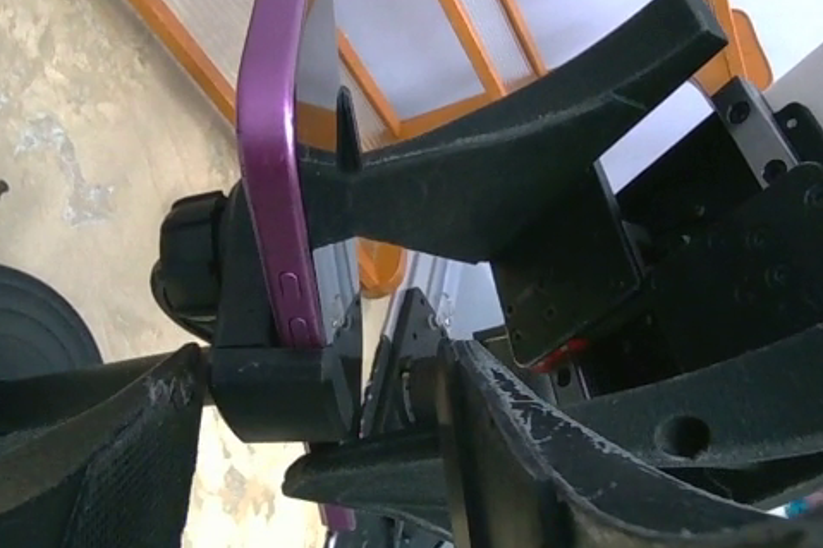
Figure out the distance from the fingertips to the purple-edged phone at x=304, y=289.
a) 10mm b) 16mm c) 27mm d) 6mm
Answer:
c
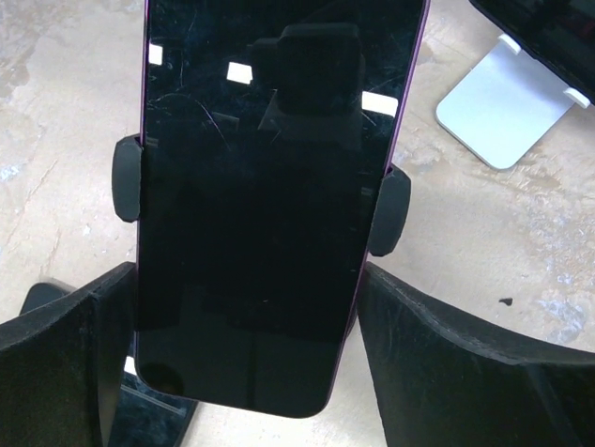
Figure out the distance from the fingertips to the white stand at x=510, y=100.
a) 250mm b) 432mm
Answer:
a
